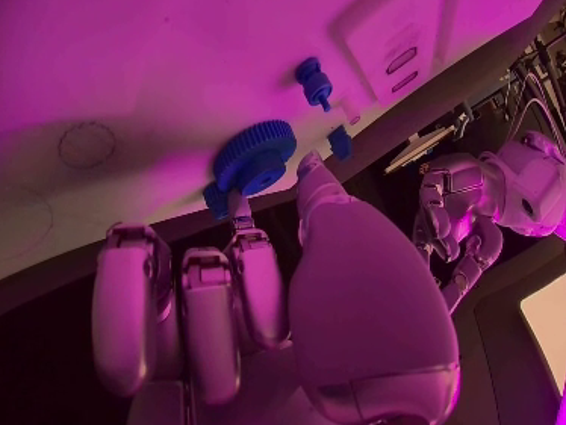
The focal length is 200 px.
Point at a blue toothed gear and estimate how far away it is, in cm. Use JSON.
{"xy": [255, 159], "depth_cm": 11.7}
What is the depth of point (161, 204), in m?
0.123
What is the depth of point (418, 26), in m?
0.075
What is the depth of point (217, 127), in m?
0.093
